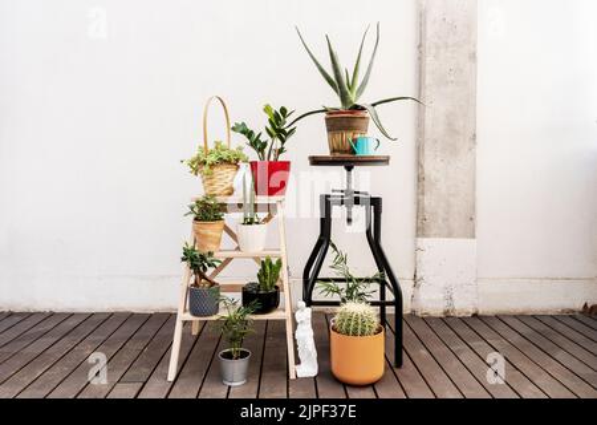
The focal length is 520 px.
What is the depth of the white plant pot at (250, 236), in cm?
242.2
